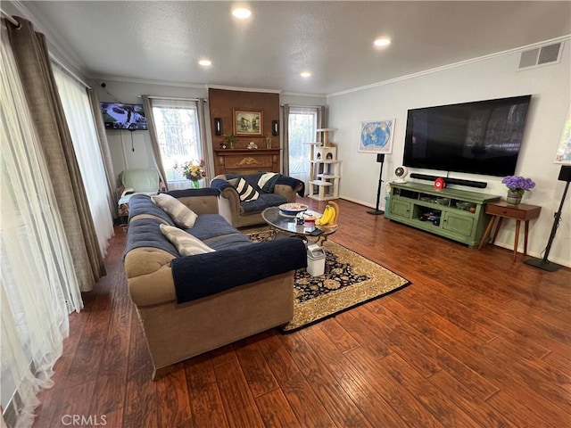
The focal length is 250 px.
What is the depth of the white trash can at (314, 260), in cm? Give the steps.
Edge pixels: (316, 243), (315, 277)
Actual size ≈ 34.8 cm
Apparent size = √((316 - 315)² + (277 - 243)²) = 34 px
Distance from the camera = focal length × actual size / apparent size = 250 × 34.8 / 34 = 255.9 cm
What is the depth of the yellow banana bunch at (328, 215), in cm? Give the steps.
Edge pixels: (334, 201), (318, 225)
Actual size ≈ 31.7 cm
Apparent size = √((334 - 318)² + (225 - 201)²) = 29 px
Distance from the camera = focal length × actual size / apparent size = 250 × 31.7 / 29 = 273.3 cm
